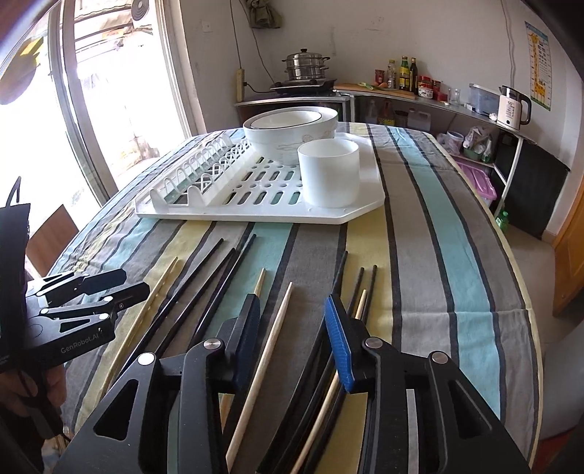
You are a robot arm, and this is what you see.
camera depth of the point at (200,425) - 1.6 in
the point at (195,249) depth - 9.4 in
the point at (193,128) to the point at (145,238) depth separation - 33.6 in
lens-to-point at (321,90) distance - 42.0 in
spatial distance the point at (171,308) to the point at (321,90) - 52.2 in
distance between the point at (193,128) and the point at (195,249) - 48.1 in
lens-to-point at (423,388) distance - 2.3 in
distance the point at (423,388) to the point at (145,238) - 13.1 in
